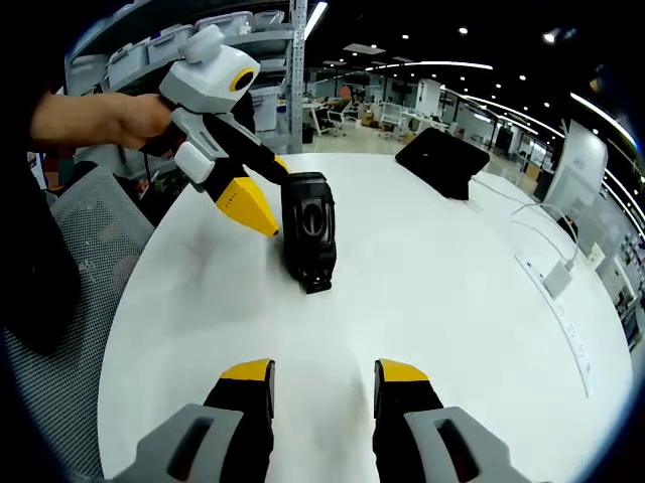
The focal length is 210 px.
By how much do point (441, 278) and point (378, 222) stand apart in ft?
0.387

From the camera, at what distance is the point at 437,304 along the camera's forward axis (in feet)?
0.628

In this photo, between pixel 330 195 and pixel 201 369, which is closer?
pixel 201 369

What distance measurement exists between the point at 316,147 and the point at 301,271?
329.6 cm

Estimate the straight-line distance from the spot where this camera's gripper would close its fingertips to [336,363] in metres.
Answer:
0.032

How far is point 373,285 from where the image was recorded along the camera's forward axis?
20.8 cm

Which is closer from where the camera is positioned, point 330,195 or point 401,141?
point 330,195

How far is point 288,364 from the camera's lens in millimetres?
146

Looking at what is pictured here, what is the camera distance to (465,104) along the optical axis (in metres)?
3.381

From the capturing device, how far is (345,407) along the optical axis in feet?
0.404

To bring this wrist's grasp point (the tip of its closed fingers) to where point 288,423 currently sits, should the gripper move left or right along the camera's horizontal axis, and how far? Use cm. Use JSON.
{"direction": "left", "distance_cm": 2.9}

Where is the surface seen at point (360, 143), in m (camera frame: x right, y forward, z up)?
(0.620, 3.337, 1.977)

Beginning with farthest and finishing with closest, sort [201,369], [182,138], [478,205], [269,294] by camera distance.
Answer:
[478,205] > [269,294] > [201,369] > [182,138]

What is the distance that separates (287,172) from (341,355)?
20.7 cm

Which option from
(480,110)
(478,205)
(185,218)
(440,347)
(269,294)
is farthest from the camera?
(480,110)

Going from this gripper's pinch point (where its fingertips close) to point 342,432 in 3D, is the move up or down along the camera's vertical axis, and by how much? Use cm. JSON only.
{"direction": "down", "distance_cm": 5.9}

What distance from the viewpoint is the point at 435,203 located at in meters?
0.354

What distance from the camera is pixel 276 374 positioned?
0.139 metres

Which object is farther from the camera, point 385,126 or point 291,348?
point 385,126

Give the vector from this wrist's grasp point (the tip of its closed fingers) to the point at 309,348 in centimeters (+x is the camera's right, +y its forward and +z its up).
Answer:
(-1.6, 3.2, -1.2)

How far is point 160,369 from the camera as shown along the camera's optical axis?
0.404ft

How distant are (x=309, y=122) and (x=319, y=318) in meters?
4.176

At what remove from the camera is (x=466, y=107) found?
11.106 ft

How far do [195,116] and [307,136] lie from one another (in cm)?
371.4

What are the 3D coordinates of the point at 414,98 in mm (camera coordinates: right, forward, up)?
(2358, 4098, 4155)

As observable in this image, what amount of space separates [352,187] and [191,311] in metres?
0.321

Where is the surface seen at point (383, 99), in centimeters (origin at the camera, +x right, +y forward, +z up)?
(155.2, 438.2, 416.8)
